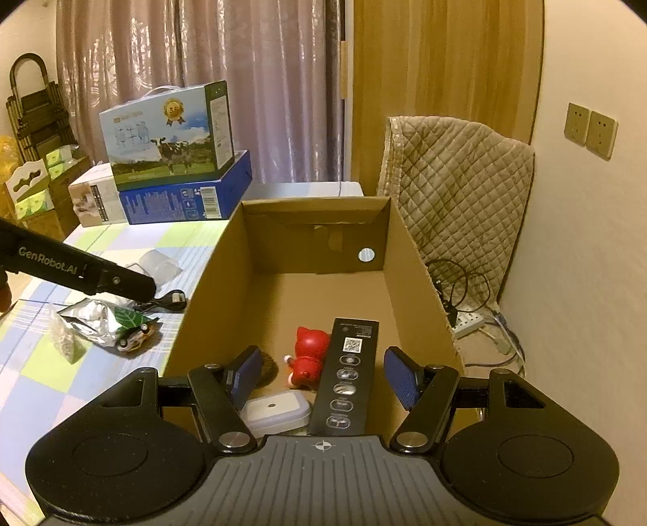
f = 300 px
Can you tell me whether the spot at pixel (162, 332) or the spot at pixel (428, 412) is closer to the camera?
The spot at pixel (428, 412).

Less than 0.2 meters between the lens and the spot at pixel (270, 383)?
Nope.

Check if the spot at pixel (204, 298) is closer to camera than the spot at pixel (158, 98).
Yep.

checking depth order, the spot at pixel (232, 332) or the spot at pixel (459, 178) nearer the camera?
The spot at pixel (232, 332).

